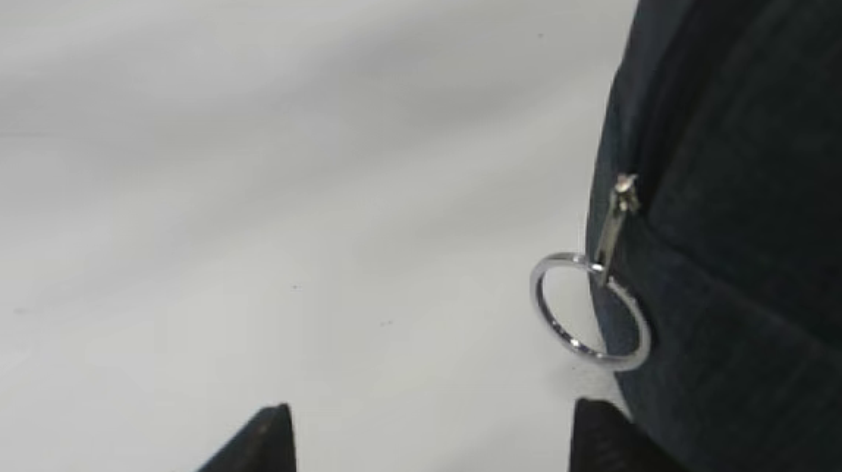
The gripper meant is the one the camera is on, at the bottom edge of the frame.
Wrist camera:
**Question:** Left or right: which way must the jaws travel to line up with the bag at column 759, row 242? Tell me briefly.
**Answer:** Right, as far as I can tell.

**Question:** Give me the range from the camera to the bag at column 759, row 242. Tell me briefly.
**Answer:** It's roughly 0.109m from the lens.

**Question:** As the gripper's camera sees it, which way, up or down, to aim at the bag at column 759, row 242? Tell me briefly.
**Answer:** It's up.

